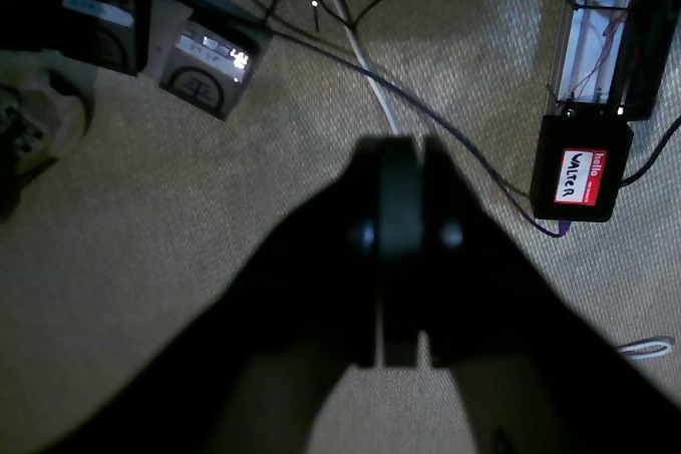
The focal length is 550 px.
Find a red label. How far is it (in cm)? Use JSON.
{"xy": [584, 173], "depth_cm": 63.8}
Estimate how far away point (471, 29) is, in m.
0.665
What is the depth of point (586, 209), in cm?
66.5
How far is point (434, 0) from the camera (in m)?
0.651
